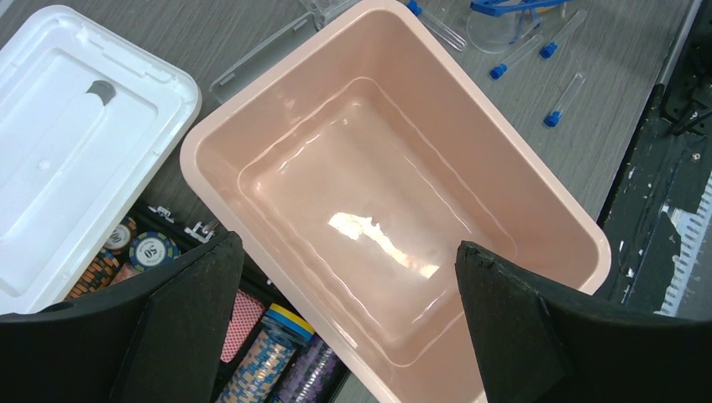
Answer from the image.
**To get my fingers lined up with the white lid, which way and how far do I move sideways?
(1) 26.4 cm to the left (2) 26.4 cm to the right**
1

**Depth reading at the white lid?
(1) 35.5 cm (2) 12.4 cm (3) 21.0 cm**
1

